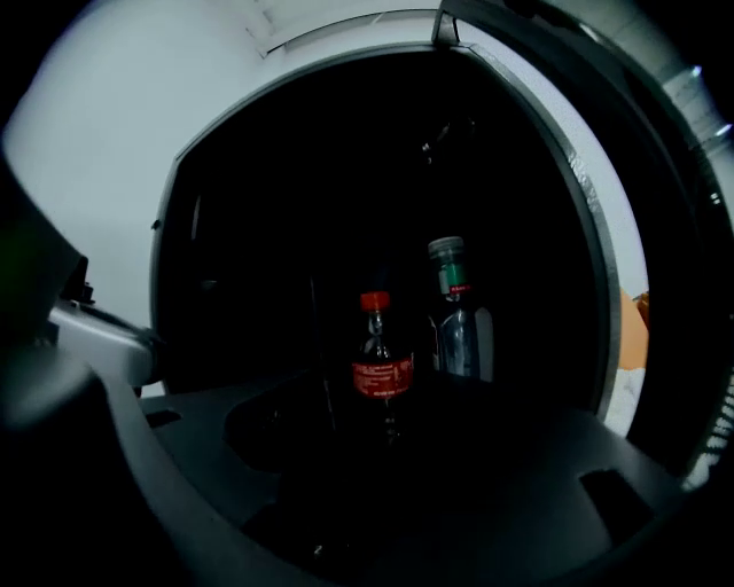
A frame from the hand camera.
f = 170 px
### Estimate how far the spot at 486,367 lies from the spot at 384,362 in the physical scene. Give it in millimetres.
Looks like 105 mm.

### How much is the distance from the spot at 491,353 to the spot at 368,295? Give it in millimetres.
About 135 mm apart.

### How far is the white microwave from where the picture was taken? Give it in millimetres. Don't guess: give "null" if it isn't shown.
null

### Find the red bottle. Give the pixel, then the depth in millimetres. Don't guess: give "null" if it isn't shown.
383,374, 134 mm

